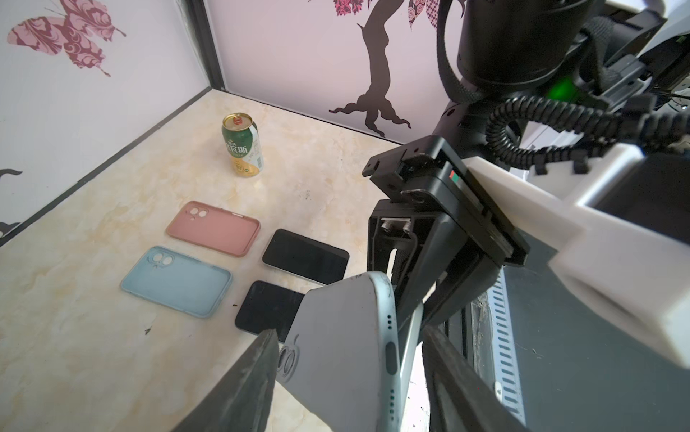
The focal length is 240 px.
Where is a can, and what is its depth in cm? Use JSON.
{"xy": [240, 132], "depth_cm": 45.7}
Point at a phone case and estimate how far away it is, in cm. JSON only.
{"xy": [175, 281], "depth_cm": 38.5}
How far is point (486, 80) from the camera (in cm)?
14.2
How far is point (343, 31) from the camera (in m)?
0.608
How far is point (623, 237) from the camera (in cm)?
6.9
